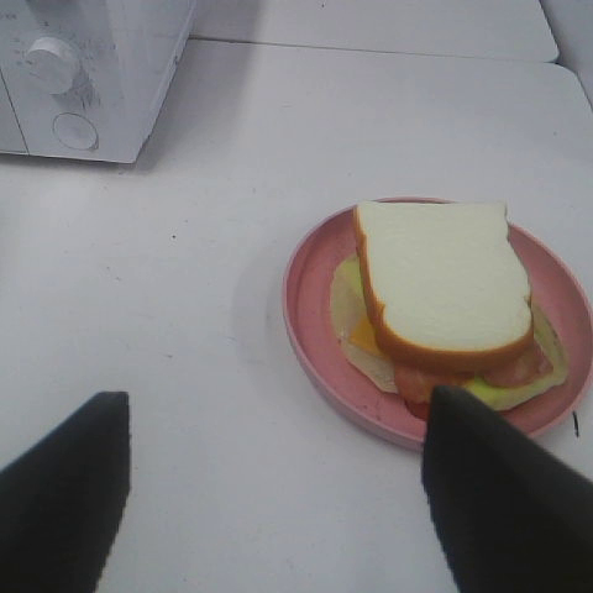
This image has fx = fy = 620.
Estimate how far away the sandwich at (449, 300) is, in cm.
40.5
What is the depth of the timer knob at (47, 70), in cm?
45.0
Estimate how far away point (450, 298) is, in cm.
39.1
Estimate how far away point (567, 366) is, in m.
0.402
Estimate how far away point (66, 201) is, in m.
0.516
